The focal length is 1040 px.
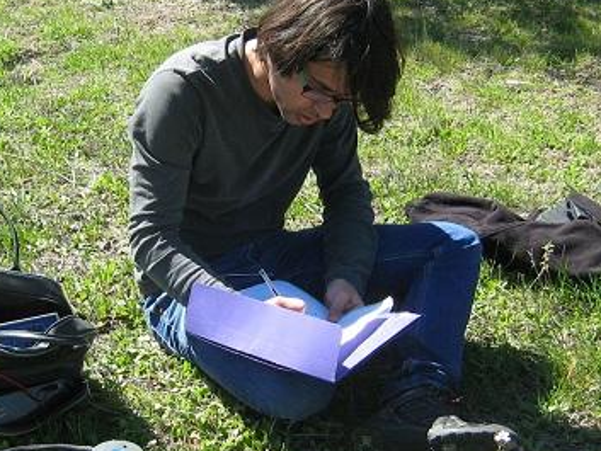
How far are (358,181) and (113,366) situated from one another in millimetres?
1119

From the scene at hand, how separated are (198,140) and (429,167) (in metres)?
2.45

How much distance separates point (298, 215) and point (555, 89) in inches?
103

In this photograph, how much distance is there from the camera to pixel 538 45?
7.71 m

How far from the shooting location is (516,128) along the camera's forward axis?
617 cm

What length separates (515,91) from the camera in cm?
683

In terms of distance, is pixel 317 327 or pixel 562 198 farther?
pixel 562 198

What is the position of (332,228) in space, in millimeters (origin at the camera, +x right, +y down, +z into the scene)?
(113, 13, 3678)

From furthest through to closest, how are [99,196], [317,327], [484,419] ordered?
[99,196] → [484,419] → [317,327]

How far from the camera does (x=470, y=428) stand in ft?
9.68

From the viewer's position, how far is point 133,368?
372cm

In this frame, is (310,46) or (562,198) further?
(562,198)

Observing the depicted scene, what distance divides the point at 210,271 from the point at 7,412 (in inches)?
30.6

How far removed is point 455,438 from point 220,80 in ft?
4.42

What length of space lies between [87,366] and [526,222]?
2.00m

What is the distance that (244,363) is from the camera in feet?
10.6

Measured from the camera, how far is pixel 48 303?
3.46 m

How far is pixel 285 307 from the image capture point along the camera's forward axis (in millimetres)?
3106

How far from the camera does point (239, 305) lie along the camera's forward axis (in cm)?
303

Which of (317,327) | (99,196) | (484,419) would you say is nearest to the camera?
(317,327)

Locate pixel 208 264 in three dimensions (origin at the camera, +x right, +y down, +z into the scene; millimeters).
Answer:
(-320, 136, 3599)

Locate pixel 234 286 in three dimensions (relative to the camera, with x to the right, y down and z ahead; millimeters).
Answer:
(-228, 211, 3549)

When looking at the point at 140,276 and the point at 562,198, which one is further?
the point at 562,198
